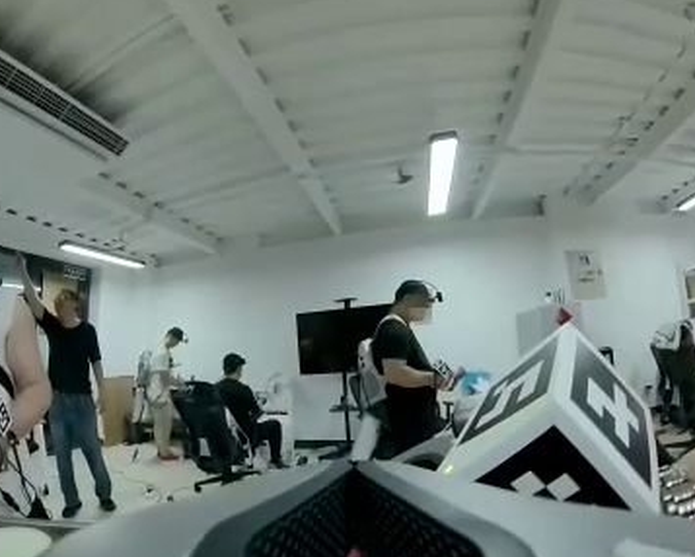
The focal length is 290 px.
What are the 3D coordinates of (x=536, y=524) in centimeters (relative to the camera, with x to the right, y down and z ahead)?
(4.8, 5.9, 5.0)

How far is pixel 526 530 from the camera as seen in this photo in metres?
0.049

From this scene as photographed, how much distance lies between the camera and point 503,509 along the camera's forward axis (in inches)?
2.30

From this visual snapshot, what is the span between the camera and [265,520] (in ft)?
0.189

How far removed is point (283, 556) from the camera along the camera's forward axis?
58mm

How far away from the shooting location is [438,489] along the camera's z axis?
2.88 inches

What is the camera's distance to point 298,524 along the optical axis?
2.57 inches

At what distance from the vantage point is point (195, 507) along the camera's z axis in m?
0.061

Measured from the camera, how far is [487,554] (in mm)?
44

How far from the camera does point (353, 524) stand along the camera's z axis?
87 mm
